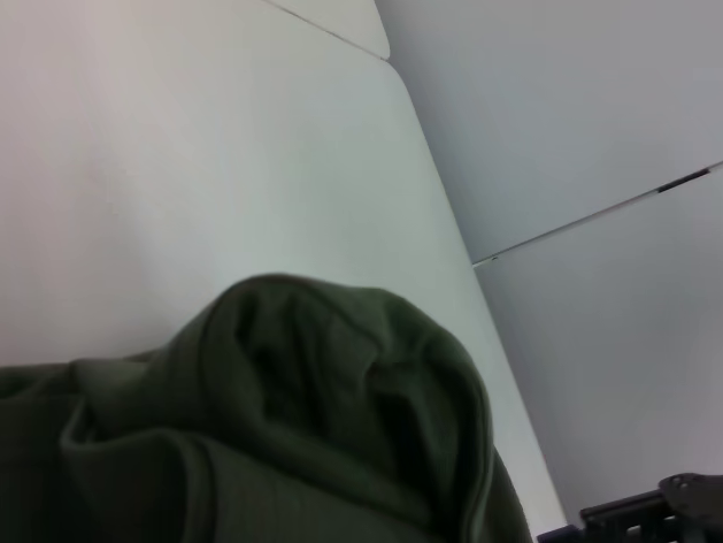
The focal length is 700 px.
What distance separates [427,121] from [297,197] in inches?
11.50

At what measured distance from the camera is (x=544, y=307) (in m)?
0.64

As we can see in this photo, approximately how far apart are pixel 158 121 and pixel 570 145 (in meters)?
0.40

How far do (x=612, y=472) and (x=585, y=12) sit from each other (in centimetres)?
40.0

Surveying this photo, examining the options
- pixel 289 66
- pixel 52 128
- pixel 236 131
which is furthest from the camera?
pixel 289 66

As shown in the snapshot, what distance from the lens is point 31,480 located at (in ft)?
0.66

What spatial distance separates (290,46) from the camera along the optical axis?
1.590 feet

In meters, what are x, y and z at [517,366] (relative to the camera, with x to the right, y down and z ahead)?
(0.145, 0.089, 0.655)

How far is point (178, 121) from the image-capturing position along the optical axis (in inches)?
13.77

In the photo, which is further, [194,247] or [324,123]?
[324,123]

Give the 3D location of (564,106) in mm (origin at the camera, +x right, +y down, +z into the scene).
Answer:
(177, -144, 616)

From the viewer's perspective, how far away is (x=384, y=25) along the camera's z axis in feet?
2.25

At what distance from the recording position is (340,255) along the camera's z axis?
437 mm

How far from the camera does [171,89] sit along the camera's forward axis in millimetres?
355

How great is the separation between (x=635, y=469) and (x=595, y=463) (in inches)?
1.28

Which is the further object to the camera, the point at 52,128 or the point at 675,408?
the point at 675,408

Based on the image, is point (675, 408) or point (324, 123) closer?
point (324, 123)

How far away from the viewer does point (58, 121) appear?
28.3 centimetres

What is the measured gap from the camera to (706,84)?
22.15 inches

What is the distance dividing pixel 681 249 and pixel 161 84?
1.435 ft

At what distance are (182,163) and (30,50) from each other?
0.08 metres

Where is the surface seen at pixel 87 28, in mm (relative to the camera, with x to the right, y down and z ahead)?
(-124, -110, 319)

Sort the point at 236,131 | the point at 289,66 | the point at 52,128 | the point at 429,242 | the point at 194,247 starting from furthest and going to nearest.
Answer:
the point at 429,242
the point at 289,66
the point at 236,131
the point at 194,247
the point at 52,128
